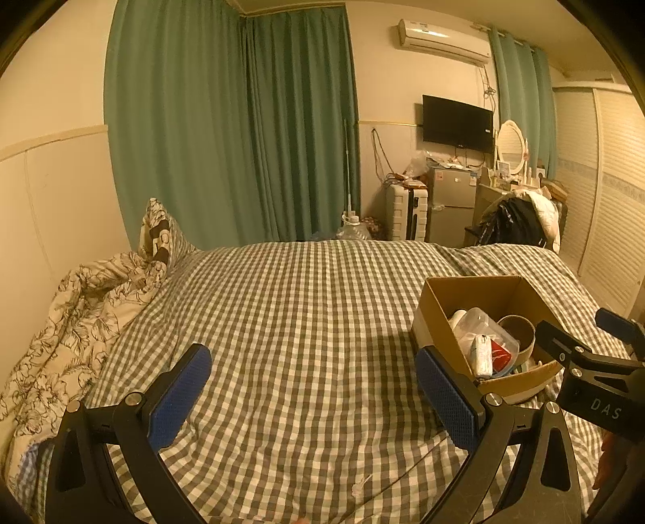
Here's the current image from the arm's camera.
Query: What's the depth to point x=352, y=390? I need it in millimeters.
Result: 320
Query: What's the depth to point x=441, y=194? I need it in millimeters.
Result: 1630
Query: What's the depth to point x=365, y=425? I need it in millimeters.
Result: 266
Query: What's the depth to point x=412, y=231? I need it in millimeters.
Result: 1763
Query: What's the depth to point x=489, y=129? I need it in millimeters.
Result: 1526
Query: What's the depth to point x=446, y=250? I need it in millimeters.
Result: 613
